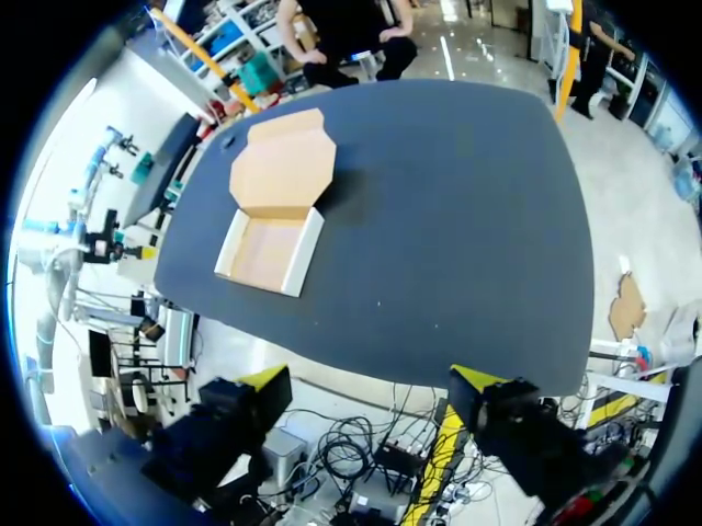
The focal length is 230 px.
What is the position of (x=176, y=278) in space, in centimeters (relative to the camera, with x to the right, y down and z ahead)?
(-56.7, -0.6, 51.0)

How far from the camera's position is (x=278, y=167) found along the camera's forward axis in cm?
35.2

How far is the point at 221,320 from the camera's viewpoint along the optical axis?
0.411m

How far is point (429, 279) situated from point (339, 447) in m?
0.981

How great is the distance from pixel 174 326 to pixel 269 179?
1603 millimetres

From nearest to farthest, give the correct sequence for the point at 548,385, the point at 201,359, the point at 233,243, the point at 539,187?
1. the point at 548,385
2. the point at 539,187
3. the point at 233,243
4. the point at 201,359

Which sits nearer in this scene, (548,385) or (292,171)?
(548,385)

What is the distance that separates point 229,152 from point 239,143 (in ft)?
0.153

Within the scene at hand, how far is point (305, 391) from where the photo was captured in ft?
3.311

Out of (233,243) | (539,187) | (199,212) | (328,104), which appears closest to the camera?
(539,187)

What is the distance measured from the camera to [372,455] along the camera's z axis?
2.722ft

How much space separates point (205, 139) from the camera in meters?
2.412

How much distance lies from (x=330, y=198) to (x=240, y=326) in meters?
0.295

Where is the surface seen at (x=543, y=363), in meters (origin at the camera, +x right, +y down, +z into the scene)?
(0.249, 0.116, 0.237)

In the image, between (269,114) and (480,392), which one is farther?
(269,114)

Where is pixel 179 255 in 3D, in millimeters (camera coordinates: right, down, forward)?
(-574, -77, 529)

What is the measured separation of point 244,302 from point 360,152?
371 millimetres

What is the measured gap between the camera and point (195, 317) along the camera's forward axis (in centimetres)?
150.7

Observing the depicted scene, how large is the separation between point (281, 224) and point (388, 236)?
0.212m

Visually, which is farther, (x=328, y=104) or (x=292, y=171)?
(x=328, y=104)

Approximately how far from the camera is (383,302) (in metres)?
0.322

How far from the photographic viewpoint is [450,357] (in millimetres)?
280

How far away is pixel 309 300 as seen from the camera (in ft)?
1.170
